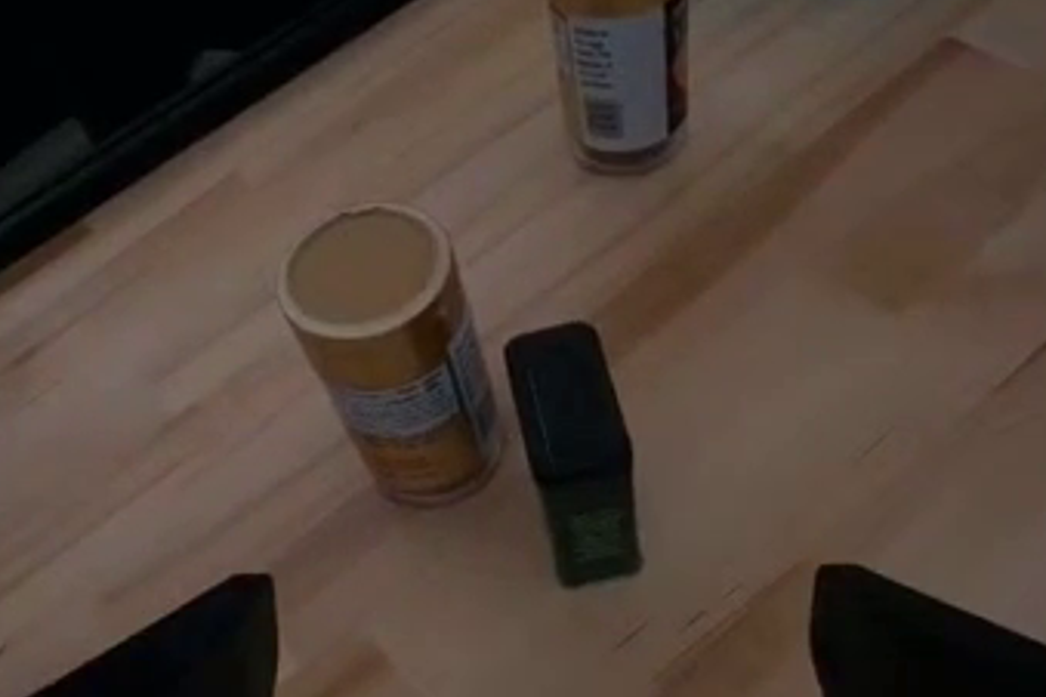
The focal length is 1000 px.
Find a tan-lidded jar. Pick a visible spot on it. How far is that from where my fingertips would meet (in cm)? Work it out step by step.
Where the fingertips would meet: at (550, 608), depth: about 11.0 cm
Tan-lidded jar: at (387, 350), depth: about 31.4 cm
Ahead = object depth - fingertip depth = 31.4 - 11.0 = 20.4 cm
Right of the fingertips: about -3.2 cm
Down from the fingertips: about -4.5 cm
Total distance = sqrt(ahead^2 + right^2 + down^2) = sqrt(20.4^2 + (-3.2)^2 + (-4.5)^2) = 21.1 cm
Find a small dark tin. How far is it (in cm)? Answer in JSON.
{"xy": [578, 451], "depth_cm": 30.4}
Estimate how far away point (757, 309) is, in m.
0.42
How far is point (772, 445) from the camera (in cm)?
38.4
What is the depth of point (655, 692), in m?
0.34
